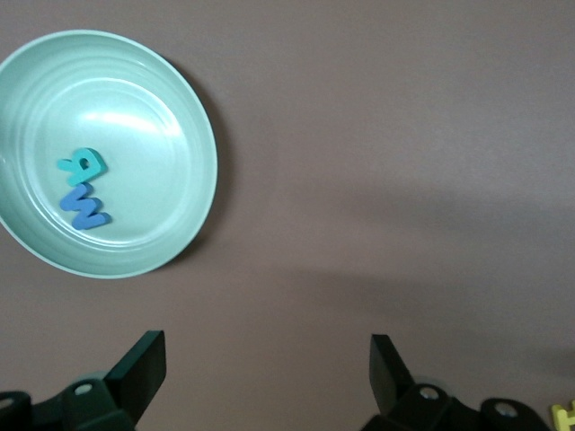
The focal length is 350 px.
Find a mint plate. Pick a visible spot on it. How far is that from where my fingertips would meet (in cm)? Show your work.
Where the fingertips would meet: at (268, 350), depth: about 16.4 cm
Mint plate: at (193, 117), depth: about 28.3 cm
Ahead = object depth - fingertip depth = 28.3 - 16.4 = 11.9 cm
Right of the fingertips: about -6.9 cm
Down from the fingertips: about -14.6 cm
Total distance = sqrt(ahead^2 + right^2 + down^2) = sqrt(11.9^2 + (-6.9)^2 + (-14.6)^2) = 20.1 cm
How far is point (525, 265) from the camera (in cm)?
32.3
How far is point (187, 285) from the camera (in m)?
0.329
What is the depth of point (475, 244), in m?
0.319
